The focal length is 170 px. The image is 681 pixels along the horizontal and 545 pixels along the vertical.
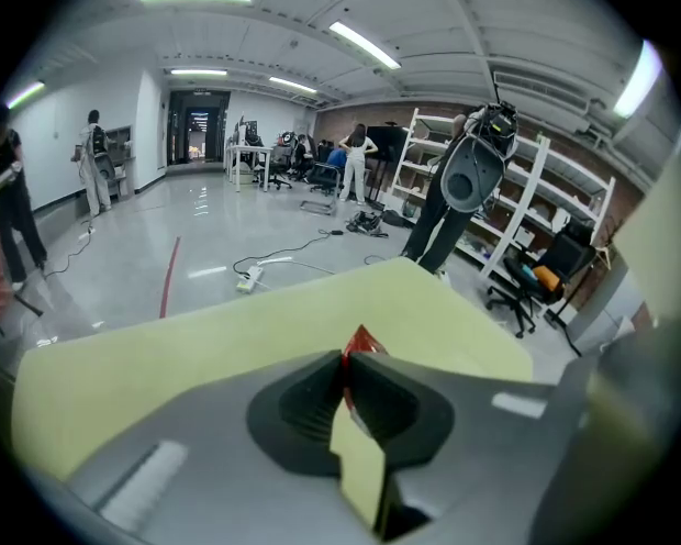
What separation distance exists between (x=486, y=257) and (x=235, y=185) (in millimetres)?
4485

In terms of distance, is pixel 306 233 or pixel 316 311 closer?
pixel 316 311

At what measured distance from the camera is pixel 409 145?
227.4 centimetres

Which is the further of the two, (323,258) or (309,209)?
(309,209)

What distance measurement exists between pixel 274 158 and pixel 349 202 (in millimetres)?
1763

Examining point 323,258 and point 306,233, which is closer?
point 323,258

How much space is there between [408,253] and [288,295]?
132.8 cm

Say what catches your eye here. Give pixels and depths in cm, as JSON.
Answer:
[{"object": "small red packet", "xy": [361, 343], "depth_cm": 11.9}]

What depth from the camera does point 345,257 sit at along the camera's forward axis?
52.05 inches

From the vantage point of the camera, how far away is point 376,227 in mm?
1947

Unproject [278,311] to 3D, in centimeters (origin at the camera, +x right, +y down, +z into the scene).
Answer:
(-10.0, 6.3, 25.5)

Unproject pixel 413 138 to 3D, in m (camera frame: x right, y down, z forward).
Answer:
(1.164, -2.137, 2.075)

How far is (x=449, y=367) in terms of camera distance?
0.230 meters

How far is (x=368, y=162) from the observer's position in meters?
3.394

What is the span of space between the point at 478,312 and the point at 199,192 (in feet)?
11.174

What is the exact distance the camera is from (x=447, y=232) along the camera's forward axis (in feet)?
3.480

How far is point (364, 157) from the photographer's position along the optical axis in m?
2.625

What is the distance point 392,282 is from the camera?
1.296 ft
